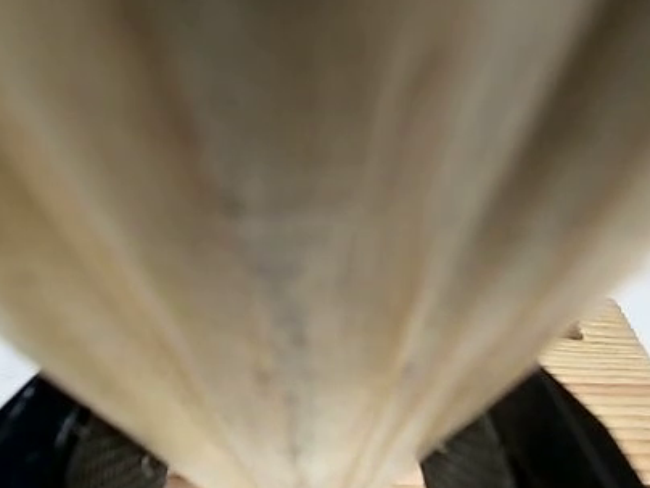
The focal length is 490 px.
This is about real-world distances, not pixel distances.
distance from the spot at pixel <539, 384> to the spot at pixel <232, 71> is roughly 2.1 inches
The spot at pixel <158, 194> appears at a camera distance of 2.3 inches.
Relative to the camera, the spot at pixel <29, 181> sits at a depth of 2.4 inches.
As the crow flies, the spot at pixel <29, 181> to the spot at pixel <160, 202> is 0.7 inches.
